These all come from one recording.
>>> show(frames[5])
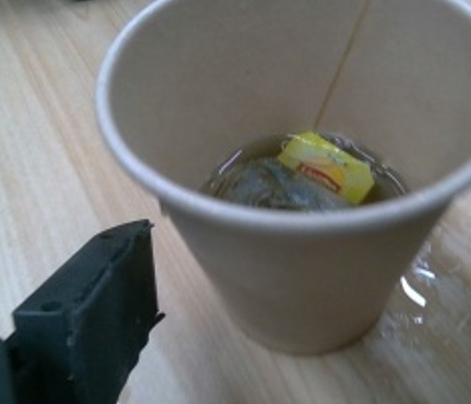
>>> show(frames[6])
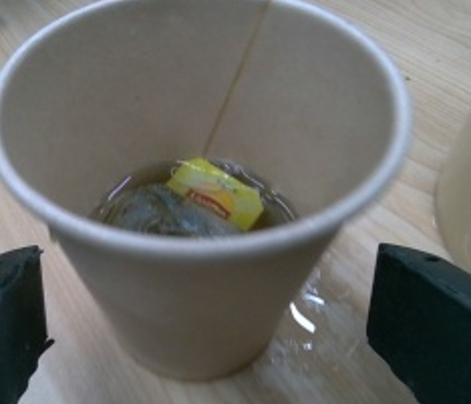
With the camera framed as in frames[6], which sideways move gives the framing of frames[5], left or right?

left

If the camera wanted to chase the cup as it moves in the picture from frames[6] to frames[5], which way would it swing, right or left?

right

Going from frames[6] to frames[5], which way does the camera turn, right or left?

left

